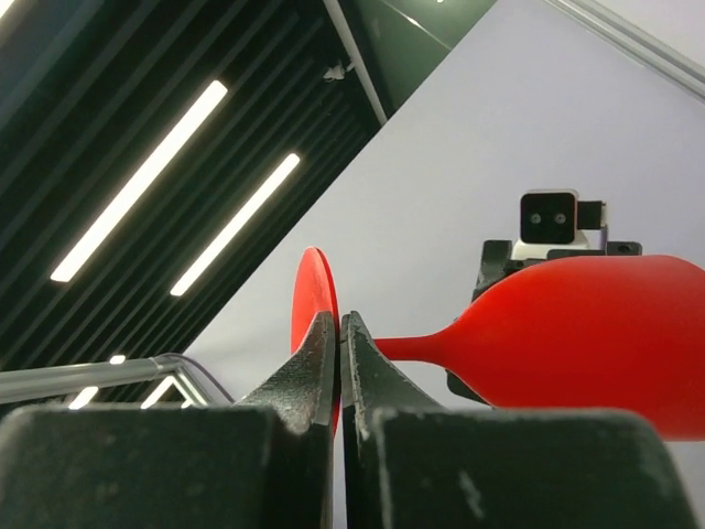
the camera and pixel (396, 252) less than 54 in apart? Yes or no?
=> Yes.
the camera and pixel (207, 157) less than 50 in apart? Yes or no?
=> No.
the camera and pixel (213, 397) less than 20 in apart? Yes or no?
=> No.
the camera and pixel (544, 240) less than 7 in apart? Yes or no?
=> No.
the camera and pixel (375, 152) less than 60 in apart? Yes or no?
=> Yes.
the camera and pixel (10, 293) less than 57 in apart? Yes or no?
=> No.
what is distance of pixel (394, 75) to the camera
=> 102.4 in.
